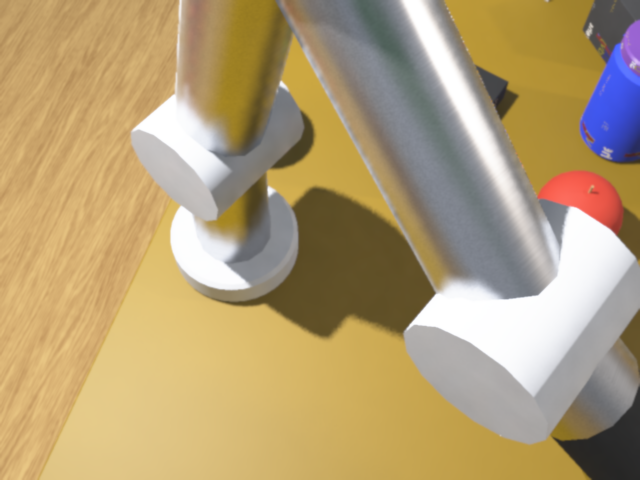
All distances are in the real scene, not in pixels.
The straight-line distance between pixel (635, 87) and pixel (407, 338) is 44.9 cm.
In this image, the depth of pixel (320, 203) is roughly 85.7 cm.
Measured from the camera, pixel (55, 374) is 149.7 cm away.
